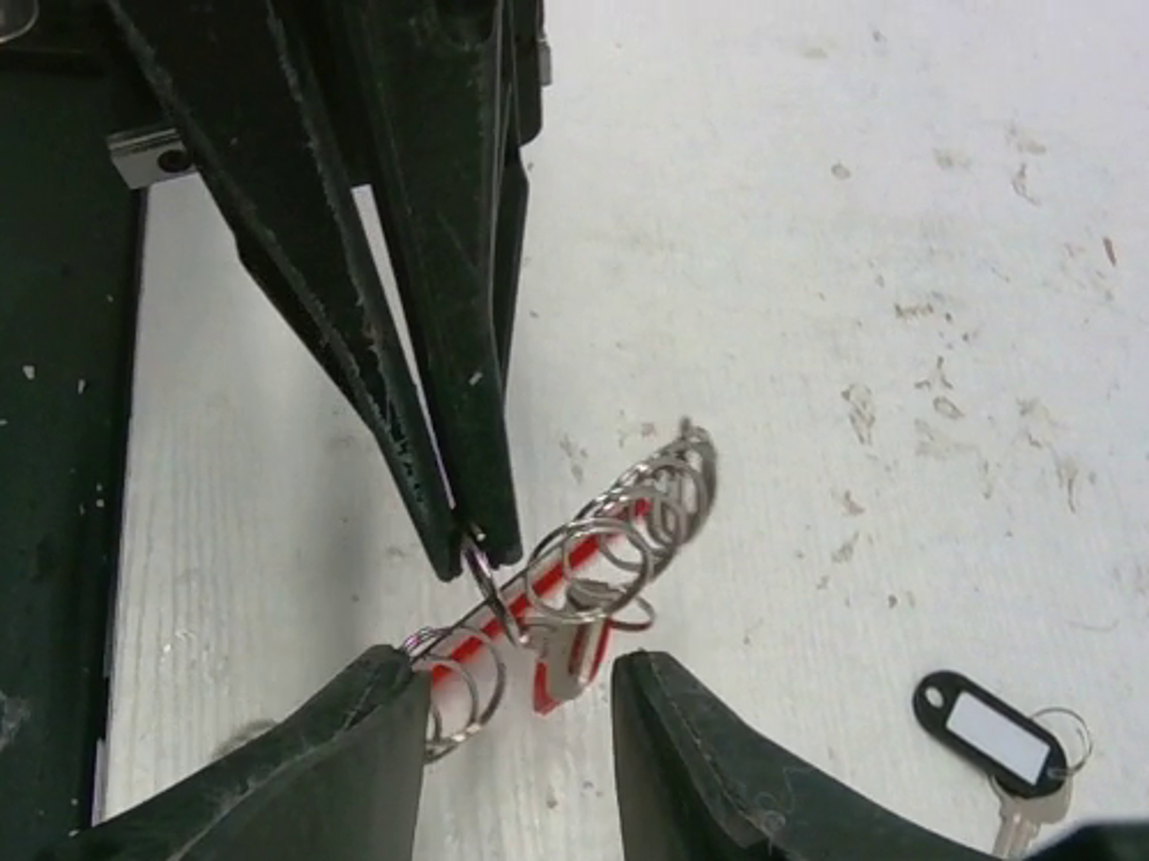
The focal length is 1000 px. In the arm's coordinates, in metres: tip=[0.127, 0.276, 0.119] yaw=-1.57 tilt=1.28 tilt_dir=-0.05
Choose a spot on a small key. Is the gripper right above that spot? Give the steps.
Small key: pixel (1028, 816)
Where the gripper would land: (440, 803)
Gap right in the picture: about 0.169 m
Gap up in the picture: about 0.000 m
Picture right, in the arm's axes = (cos(yaw), sin(yaw)) = (cos(-1.57), sin(-1.57)) = (0.001, -1.000)
Picture up, in the arm's axes = (-sin(yaw), cos(yaw)) = (1.000, 0.001)
Move = gap right * picture right + gap up * picture up = 0.169 * (0.001, -1.000) + 0.000 * (1.000, 0.001) = (0.000, -0.169) m
Goal = tip + move = (0.127, 0.276) + (0.000, -0.169) = (0.127, 0.107) m
Distance to move = sqrt(0.000^2 + (-0.169)^2) = 0.169 m
Lined up (within 0.02 m)? 0.169 >= 0.02, so no
